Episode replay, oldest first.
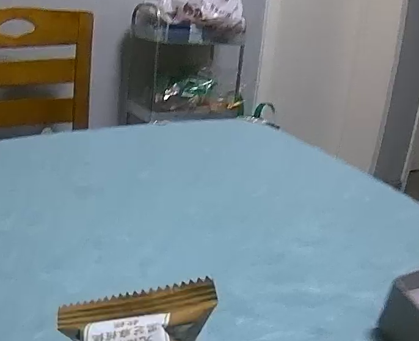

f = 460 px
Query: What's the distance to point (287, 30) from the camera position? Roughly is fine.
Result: Roughly 1.89 m.
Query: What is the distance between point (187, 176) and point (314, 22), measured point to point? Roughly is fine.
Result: About 1.74 m apart.
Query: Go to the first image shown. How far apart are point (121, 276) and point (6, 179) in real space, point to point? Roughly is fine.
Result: Just about 0.19 m.
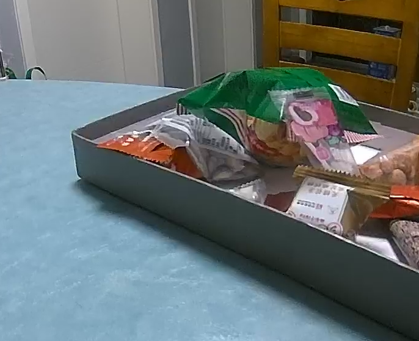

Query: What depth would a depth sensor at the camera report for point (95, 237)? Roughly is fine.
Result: Somewhere near 0.27 m.
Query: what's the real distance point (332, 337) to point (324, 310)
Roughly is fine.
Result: The distance is about 0.02 m.
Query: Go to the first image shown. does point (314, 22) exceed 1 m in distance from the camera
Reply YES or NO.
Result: YES
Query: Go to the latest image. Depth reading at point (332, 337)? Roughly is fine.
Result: 0.19 m from the camera.
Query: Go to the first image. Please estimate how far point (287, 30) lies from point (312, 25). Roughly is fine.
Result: About 0.17 m, straight-line.
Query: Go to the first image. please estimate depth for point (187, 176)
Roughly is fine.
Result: Its depth is about 0.46 m.
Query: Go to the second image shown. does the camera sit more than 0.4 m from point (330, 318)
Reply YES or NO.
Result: NO
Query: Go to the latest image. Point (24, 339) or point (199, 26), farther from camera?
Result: I think point (199, 26).
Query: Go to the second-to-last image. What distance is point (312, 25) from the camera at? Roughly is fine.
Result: About 1.98 m from the camera.
